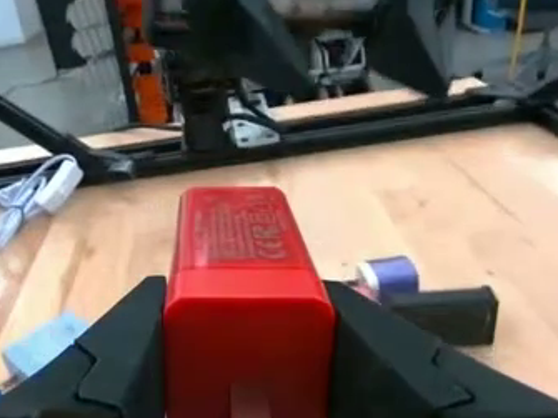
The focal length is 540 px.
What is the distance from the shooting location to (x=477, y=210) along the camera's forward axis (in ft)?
1.620

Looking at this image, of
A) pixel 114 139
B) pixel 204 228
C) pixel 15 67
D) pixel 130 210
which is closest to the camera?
pixel 204 228

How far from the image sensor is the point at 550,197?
0.503 metres

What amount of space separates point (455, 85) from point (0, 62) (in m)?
4.957

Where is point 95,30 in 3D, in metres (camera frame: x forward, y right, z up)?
(2.577, -0.920, 0.897)

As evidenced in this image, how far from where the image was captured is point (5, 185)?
598 mm

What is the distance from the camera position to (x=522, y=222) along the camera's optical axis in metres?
0.472

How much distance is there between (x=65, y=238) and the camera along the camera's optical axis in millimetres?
507

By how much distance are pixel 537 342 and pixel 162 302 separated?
0.320 metres

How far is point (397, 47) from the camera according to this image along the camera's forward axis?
300 mm

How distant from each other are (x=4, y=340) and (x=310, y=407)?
1.191 feet

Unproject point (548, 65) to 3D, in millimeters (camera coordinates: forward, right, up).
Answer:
(3385, 1519, 825)

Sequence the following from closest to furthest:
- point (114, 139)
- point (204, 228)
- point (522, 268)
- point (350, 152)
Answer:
point (204, 228) < point (522, 268) < point (350, 152) < point (114, 139)

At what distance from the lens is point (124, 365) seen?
0.066 meters

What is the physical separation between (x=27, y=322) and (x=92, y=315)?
54 millimetres

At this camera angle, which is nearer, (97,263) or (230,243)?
(230,243)

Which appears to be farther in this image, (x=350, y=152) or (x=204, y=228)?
(x=350, y=152)

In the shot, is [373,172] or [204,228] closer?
[204,228]

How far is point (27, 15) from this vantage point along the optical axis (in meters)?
4.682

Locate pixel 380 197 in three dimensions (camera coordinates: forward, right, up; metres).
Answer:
(0.531, 0.092, 0.011)

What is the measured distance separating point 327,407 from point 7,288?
424mm

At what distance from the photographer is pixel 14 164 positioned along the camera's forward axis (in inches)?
25.19

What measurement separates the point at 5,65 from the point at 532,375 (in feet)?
16.998
